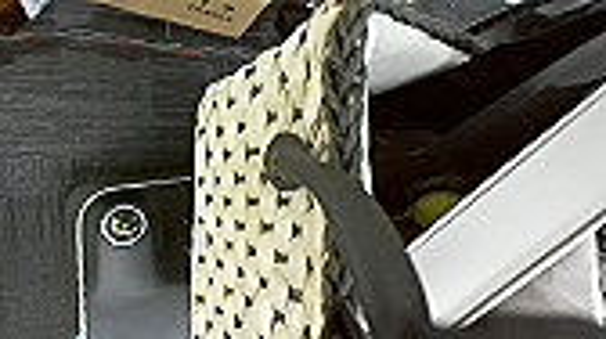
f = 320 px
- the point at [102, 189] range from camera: 44.2 cm
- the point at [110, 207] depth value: 43.2 cm
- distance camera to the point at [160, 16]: 53.1 cm
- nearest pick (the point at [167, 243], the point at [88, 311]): The point at [88, 311]
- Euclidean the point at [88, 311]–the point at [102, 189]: 15.7 cm
